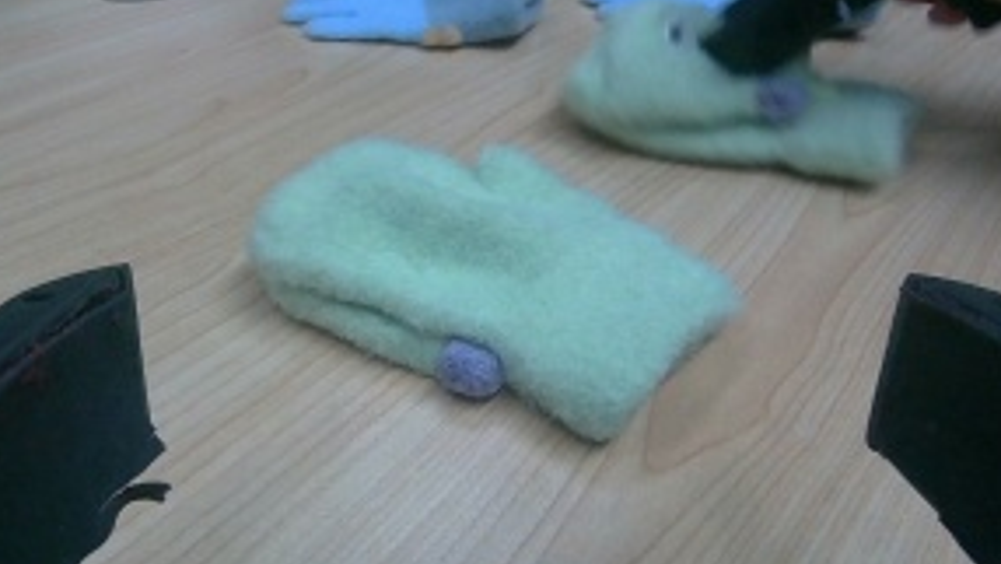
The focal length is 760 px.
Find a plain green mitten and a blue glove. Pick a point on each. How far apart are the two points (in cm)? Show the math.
Plain green mitten: pixel (652, 92), depth ≈ 25.8 cm
Blue glove: pixel (439, 12), depth ≈ 36.2 cm
Gap across the image ≈ 9.6 cm
Depth gap = 36.2 - 25.8 = 10.4 cm
Distance = √(gap across the image² + depth gap²) = √(9.6² + 10.4²) = 14.2 cm
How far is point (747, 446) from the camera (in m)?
0.164
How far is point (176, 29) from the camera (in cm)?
38.0
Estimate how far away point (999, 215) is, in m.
0.238
